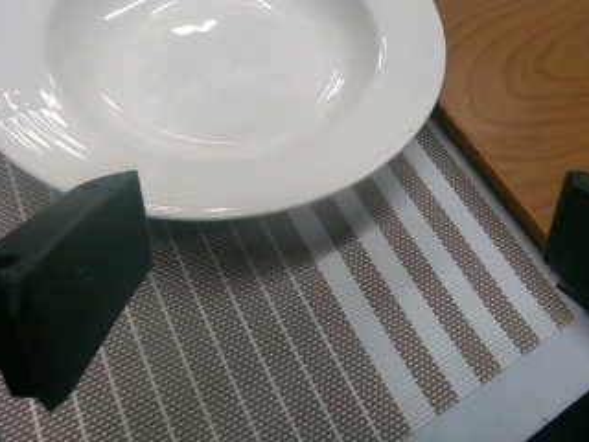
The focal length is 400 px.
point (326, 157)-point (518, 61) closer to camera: point (326, 157)
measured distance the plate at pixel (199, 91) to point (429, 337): 15.8 cm
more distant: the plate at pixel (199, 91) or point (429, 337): the plate at pixel (199, 91)
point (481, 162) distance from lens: 19.1 cm
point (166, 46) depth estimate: 21.3 cm
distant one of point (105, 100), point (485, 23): point (485, 23)
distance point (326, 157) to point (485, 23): 16.6 cm
